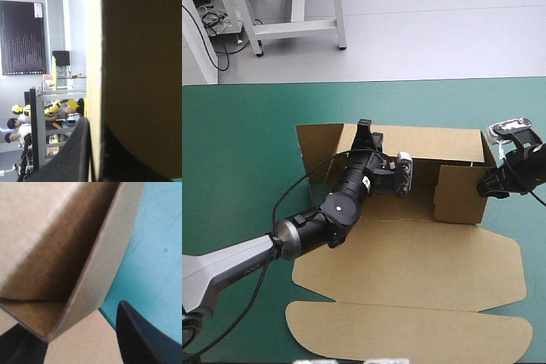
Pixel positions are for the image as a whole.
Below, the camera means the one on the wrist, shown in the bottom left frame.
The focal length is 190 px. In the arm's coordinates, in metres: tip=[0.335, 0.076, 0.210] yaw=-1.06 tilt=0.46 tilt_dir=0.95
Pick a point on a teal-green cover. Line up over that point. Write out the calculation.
Teal-green cover: at (166, 238)
Going straight down, the gripper lands at: (103, 294)
Offset right in the image ≈ 0.078 m
Offset up in the image ≈ 0.073 m
Image right, in the arm's axes = (cos(yaw), sin(yaw)) = (cos(-1.06), sin(-1.06)) = (0.489, -0.872)
Image up, in the arm's axes = (-sin(yaw), cos(yaw)) = (0.872, 0.489)
Move = offset right * image right + offset up * image up = 0.078 * (0.489, -0.872) + 0.073 * (0.872, 0.489) = (0.102, -0.032) m
New position = tip + move = (0.335, 0.076) + (0.102, -0.032) = (0.437, 0.044) m
Distance to move = sqrt(0.102^2 + (-0.032)^2) = 0.107 m
Already lined up (within 0.02 m)? 0.107 >= 0.02, so no
